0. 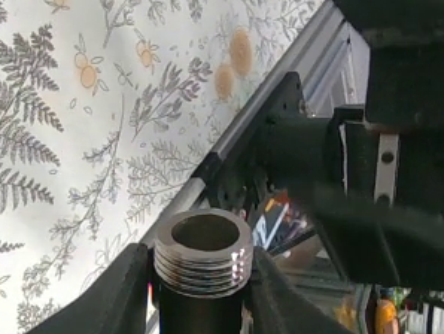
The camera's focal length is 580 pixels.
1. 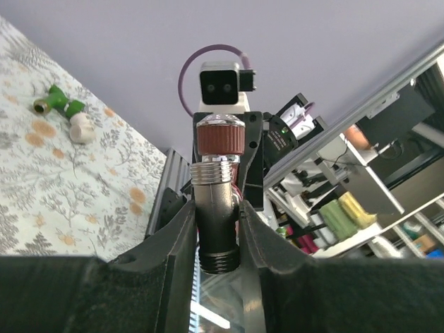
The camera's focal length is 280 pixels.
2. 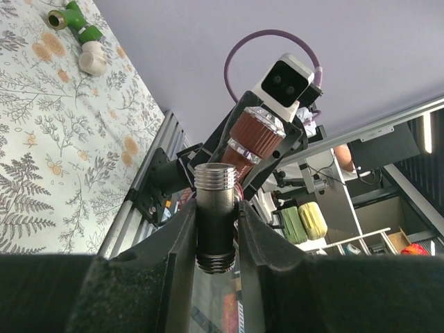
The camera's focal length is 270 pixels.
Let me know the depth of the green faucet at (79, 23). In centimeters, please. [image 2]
46.7
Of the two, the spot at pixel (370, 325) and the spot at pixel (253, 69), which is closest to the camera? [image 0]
spot at pixel (253, 69)
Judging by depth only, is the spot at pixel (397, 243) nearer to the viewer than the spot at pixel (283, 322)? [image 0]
No.
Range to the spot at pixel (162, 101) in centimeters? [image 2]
78.2
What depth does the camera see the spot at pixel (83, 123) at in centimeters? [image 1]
51.3
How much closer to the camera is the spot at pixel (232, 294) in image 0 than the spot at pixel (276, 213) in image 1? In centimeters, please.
143.4
